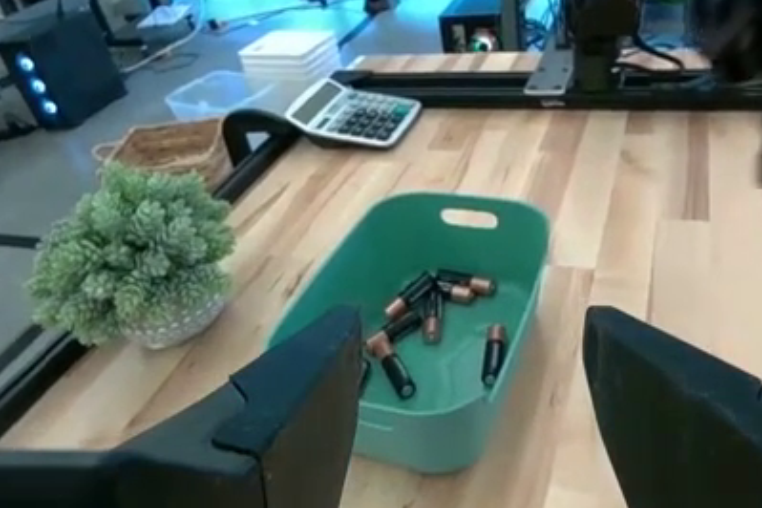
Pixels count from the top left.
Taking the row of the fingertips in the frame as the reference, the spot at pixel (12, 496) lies below it.
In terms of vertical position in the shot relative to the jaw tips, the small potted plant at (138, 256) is further up.
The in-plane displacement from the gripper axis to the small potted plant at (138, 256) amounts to 217 mm to the left and 115 mm down.
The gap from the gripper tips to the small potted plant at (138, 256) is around 405 mm.
